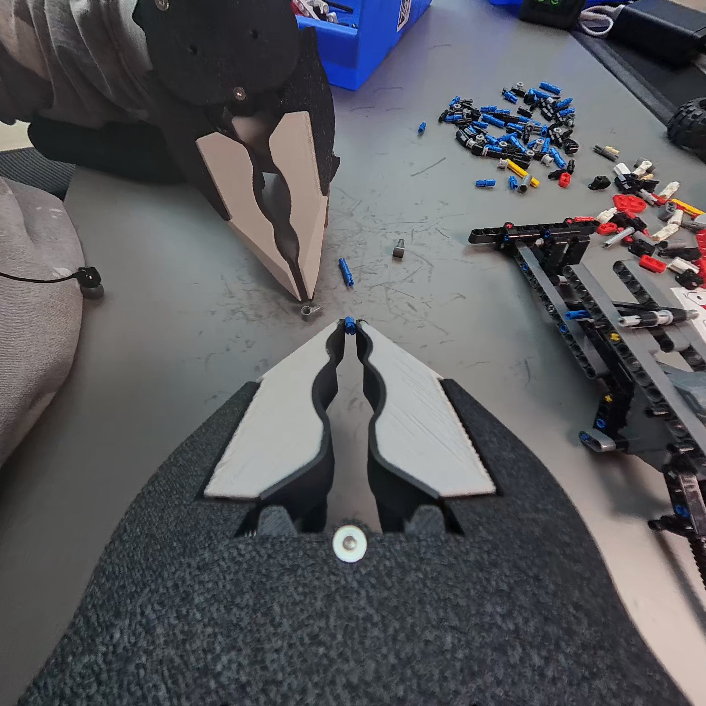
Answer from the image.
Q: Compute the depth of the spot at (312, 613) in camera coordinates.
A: ~0.044m
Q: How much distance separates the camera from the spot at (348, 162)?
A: ~0.274m
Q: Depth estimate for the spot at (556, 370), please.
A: ~0.191m
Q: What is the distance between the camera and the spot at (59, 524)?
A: ~0.149m
